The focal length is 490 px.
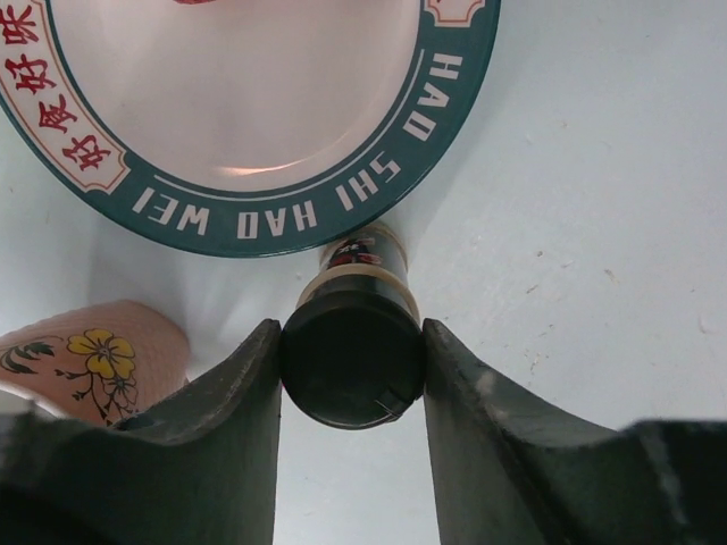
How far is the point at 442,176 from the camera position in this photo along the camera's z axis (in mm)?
219

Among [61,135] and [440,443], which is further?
[61,135]

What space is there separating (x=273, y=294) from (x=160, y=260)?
0.056 m

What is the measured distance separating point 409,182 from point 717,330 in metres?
0.172

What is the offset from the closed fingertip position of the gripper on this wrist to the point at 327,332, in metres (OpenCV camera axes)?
(-0.007, -0.002, -0.022)

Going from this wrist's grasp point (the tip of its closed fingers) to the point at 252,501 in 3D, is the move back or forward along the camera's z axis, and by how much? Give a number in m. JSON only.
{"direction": "back", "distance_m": 0.054}

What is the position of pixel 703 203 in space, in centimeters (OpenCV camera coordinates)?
(15.4, -3.1, 22.2)

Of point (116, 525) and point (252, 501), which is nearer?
point (116, 525)

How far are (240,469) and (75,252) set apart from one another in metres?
0.190

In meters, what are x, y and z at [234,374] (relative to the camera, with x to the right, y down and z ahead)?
(-0.026, 0.021, 0.098)

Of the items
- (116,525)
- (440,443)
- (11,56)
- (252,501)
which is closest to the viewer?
(116,525)

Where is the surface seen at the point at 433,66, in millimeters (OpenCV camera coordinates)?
(28, -82, 194)

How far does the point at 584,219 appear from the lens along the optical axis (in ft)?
0.735

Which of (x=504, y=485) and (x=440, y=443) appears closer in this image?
(x=504, y=485)

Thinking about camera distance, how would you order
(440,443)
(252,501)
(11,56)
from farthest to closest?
(11,56) → (440,443) → (252,501)

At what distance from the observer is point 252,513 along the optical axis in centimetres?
9.6

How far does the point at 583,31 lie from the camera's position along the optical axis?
0.202m

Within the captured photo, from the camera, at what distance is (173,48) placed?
203mm

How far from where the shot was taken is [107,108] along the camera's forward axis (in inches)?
8.09

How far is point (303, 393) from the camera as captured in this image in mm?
131

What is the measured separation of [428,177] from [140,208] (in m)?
0.125

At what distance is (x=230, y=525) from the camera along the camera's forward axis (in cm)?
7.9

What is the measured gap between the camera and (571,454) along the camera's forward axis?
4.7 centimetres

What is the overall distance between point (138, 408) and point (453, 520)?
113 mm

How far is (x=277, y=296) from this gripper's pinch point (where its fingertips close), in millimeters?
95

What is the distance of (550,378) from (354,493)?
0.399ft

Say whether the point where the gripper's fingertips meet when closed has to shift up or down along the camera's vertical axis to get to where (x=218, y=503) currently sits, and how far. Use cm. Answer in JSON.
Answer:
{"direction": "down", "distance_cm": 1.7}
